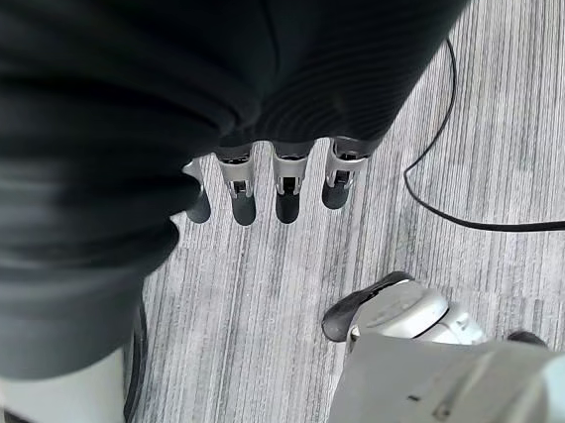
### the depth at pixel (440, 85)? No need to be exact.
Around 25 inches.

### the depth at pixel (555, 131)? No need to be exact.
Around 24 inches.

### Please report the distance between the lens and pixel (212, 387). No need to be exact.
Around 23 inches.

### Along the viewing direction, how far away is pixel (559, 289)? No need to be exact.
Around 23 inches.

